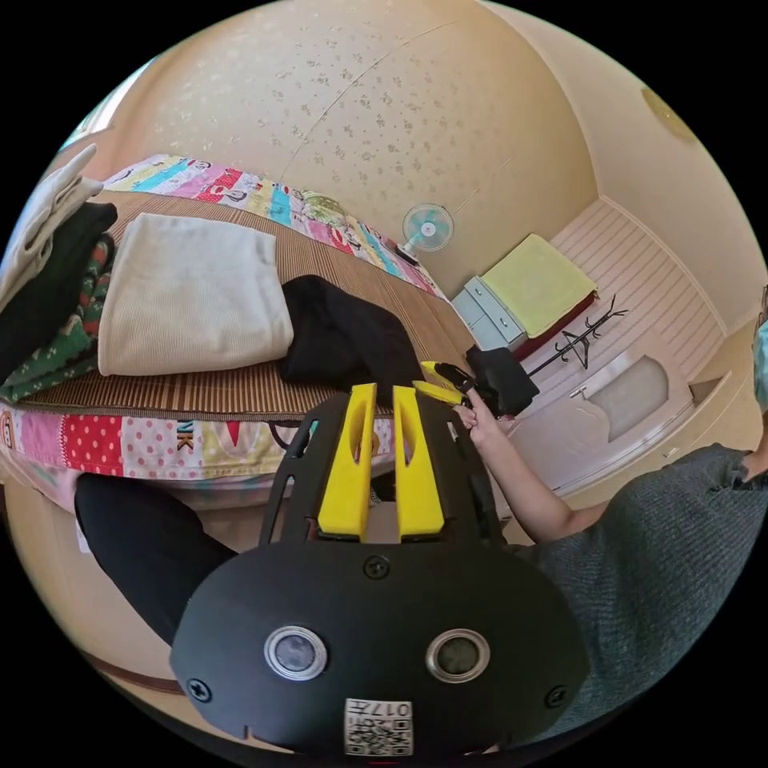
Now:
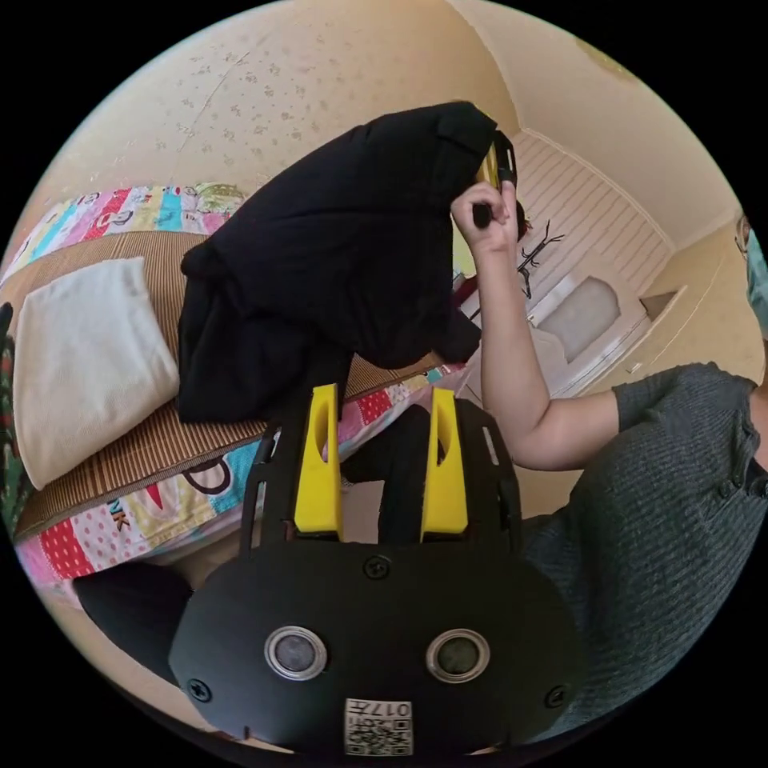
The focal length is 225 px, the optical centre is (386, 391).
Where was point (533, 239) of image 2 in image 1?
[598, 310]
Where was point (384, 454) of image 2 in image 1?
hidden
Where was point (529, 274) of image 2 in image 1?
[589, 345]
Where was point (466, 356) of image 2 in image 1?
[516, 410]
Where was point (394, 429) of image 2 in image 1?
hidden
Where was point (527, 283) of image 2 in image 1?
[586, 353]
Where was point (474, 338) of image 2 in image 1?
[530, 394]
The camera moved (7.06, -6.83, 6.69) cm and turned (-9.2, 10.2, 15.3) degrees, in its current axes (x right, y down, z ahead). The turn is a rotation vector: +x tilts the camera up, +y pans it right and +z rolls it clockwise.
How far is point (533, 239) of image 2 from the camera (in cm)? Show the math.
Same point in image 1: (598, 310)
Lens distortion: too large to triangulate
Depth by eye: about 185.9 cm
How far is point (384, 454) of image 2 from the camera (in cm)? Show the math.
Same point in image 1: hidden, so can't triangulate
Depth by eye: about 63.1 cm
